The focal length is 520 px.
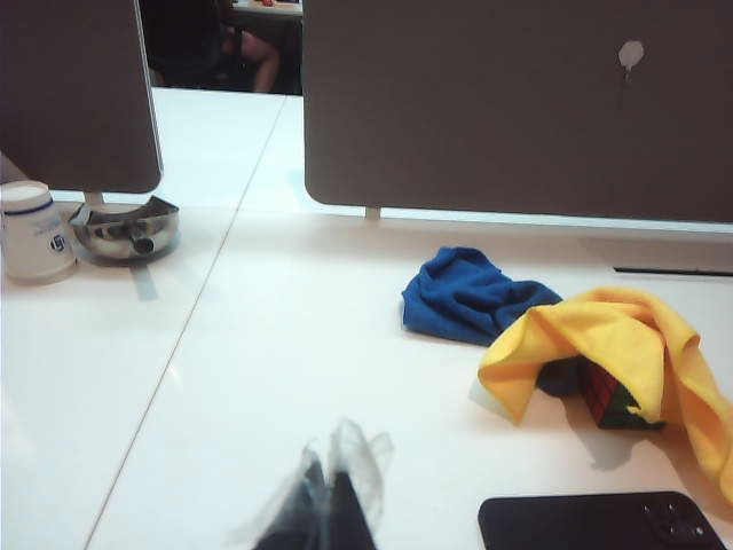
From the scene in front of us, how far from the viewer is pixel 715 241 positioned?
31.18 inches

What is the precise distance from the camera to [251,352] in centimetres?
50.4

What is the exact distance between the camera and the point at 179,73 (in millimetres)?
3027

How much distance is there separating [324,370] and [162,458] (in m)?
0.15

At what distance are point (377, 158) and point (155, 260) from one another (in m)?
0.32

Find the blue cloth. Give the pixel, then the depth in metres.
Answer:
(463,295), 0.544 metres

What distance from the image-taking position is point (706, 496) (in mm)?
397

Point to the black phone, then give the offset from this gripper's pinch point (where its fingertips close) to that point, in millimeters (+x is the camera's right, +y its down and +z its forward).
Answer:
(596, 523), offset (161, 133, 266)

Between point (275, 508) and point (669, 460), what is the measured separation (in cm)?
31.5

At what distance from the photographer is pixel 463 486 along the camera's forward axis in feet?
1.28

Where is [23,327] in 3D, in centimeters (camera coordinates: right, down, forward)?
(-34.7, 5.0, 51.4)

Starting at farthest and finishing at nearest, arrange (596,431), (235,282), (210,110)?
1. (210,110)
2. (235,282)
3. (596,431)

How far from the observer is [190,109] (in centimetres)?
120.9

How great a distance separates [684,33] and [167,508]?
757mm

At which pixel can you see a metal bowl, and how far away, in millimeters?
(123, 227), 594 millimeters

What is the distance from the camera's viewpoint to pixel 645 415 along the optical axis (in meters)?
0.37

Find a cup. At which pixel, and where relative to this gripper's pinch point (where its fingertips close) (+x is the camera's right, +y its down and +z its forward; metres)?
(31,232), offset (-0.354, -0.085, 0.455)

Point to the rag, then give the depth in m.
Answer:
(607, 343), 0.414 m

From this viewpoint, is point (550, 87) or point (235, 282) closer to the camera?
point (235, 282)

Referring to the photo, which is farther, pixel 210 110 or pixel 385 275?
pixel 210 110

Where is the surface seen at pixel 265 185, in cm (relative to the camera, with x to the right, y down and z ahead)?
(-18.4, -15.1, 86.2)

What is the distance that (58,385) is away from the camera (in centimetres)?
45.0
